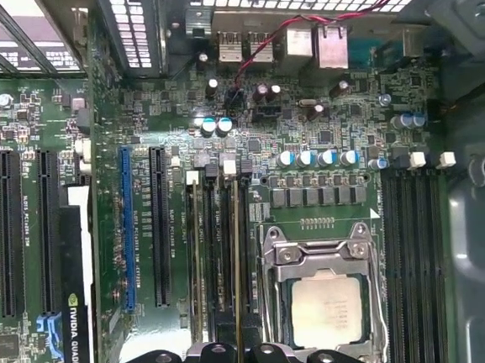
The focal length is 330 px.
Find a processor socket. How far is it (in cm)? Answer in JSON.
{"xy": [329, 308], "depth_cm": 19.7}
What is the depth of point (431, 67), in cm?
21.8
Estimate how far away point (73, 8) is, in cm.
12.5
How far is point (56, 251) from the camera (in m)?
0.18
